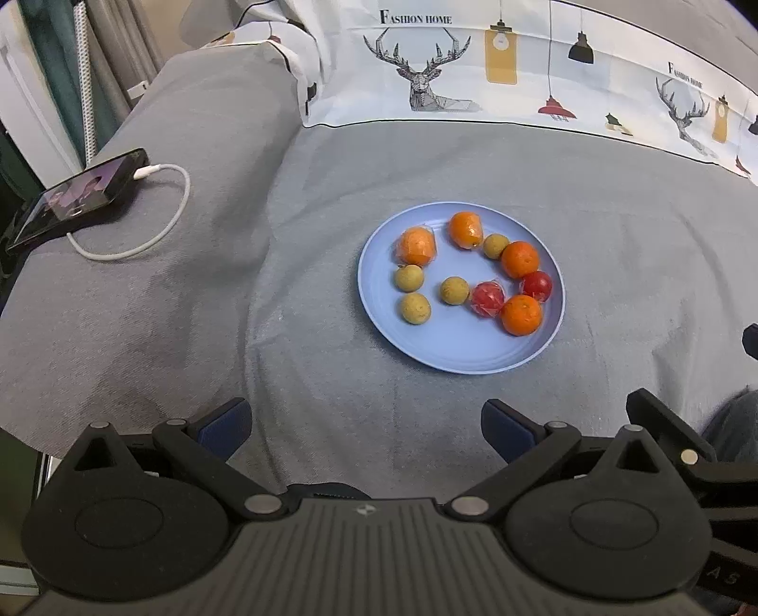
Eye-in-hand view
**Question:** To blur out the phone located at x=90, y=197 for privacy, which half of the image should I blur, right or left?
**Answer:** left

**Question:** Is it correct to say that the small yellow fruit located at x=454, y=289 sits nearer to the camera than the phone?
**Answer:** no

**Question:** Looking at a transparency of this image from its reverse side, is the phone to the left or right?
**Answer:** right

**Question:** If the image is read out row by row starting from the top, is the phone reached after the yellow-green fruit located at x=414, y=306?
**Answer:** no

